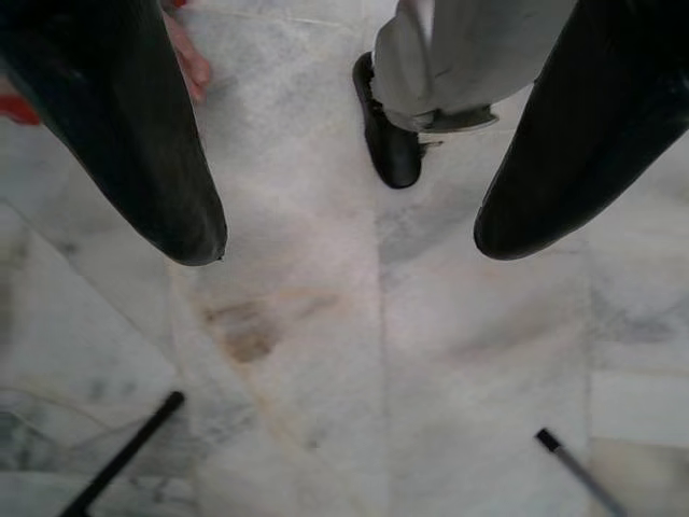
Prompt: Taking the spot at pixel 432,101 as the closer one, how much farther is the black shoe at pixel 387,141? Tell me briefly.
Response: Around 0.293 m, I think.

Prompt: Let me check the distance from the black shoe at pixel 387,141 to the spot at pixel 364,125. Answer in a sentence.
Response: The distance is about 0.053 m.

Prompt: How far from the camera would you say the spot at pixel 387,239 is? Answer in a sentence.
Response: I'd estimate 0.620 m.

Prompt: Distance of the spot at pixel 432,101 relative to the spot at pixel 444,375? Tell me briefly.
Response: Just about 0.472 m.

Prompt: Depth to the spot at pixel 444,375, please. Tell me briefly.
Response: Roughly 0.644 m.

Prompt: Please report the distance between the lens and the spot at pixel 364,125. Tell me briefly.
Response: 0.594 m, roughly.

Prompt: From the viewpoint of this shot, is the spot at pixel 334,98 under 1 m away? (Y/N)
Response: Y.

